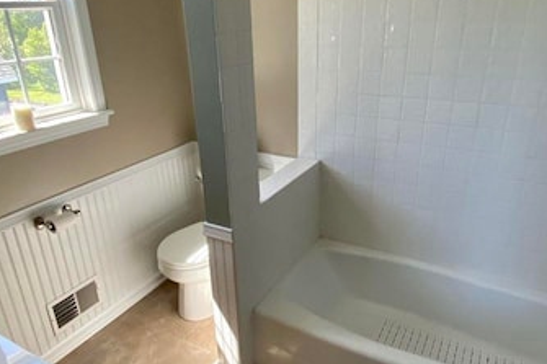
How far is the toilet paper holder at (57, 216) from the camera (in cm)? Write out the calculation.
Opposite edges: (36, 229), (79, 208)
Real size: about 20.5 cm
Size in pixels = sqrt((79 - 36)^2 + (229 - 208)^2) = 48 px
Focal length: about 430 px
Depth = focal length * real size / size in pixels = 430 * 20.5 / 48 = 183.6 cm
